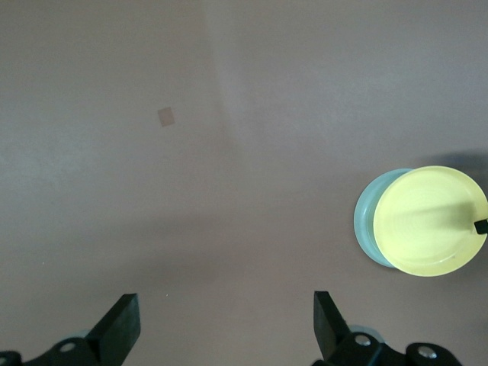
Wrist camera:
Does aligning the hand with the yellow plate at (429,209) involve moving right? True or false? true
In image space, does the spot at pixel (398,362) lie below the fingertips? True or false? True.
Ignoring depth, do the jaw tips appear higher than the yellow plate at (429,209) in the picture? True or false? False.
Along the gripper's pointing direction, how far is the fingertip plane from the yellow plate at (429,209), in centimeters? Counting only the direction the gripper points, the yellow plate at (429,209) is ahead of the jaw tips by 28.1 centimeters.
